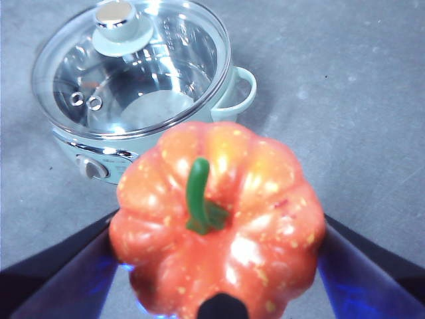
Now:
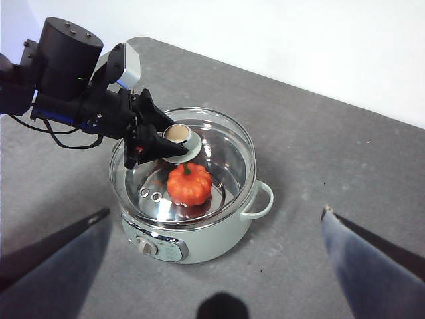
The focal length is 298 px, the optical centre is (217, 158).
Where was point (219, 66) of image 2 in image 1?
out of view
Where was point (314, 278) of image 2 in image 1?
[317, 188]
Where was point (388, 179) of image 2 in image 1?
[407, 62]
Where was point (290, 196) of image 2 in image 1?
[283, 96]
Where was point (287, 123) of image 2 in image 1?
[276, 11]
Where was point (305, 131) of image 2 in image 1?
[298, 17]
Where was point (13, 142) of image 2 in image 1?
out of view
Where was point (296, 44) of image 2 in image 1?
out of view
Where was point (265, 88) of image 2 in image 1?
out of view
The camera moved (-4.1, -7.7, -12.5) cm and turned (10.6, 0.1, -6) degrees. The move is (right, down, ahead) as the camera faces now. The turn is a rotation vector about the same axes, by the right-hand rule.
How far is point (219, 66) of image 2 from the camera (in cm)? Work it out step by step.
Match in image 1: out of view, so can't triangulate
Estimated depth ≈ 95.3 cm
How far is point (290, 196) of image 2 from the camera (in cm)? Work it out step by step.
Match in image 1: (283, 96)
Lens distortion: small
With the camera's turn undone = (283, 96) rotated by (-10.6, -0.1, 6) degrees = (284, 159)
Shift in y = 159 − 196 = -37 px
Pixels from centre = 159 − 158 = 1 px
Depth = (focal length × move down − pixels from centre × move ahead) ÷ shift = (298 × (-7.7) − 1 × (-12.5)) ÷ (-37) = (-2294.6 − (-12.5)) ÷ (-37) = -2282.1 ÷ (-37) = 61.7 cm
